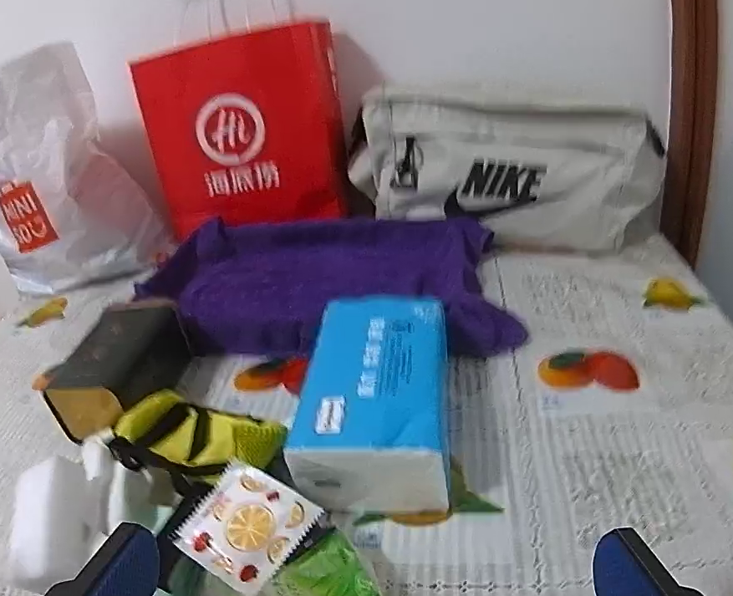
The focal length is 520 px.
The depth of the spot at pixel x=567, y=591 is 22.3 centimetres.
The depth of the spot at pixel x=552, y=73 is 63.9 centimetres.
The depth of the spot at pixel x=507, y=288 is 49.7 centimetres.
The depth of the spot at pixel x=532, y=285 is 49.9 centimetres.
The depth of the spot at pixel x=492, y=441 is 32.7 centimetres.
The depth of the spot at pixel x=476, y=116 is 54.7 centimetres.
